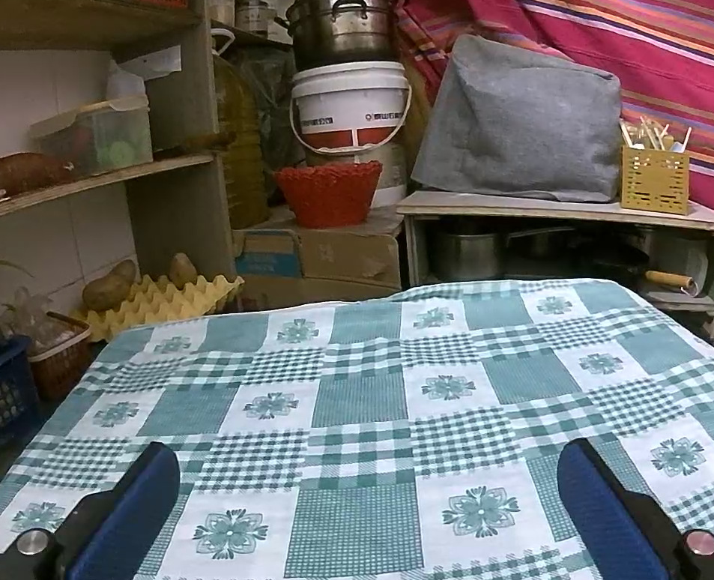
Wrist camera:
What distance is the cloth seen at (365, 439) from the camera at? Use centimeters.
Maybe 34.1 cm.
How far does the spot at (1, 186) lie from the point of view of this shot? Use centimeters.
Roughly 46.9 cm.
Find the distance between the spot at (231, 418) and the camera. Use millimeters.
The depth is 381 mm.
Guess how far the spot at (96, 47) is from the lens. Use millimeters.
I'd estimate 754 mm.
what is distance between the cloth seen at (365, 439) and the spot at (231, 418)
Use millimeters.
About 123 mm apart.
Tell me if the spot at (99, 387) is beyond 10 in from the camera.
Yes
